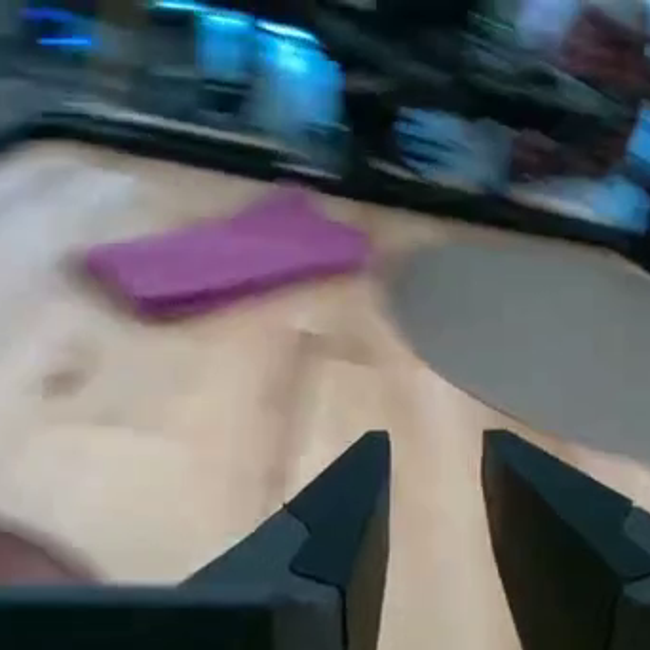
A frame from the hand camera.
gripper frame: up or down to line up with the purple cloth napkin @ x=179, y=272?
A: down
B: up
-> A
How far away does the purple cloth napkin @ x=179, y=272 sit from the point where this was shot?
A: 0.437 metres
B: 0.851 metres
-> A
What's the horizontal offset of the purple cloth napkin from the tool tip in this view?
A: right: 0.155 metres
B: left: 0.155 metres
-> B
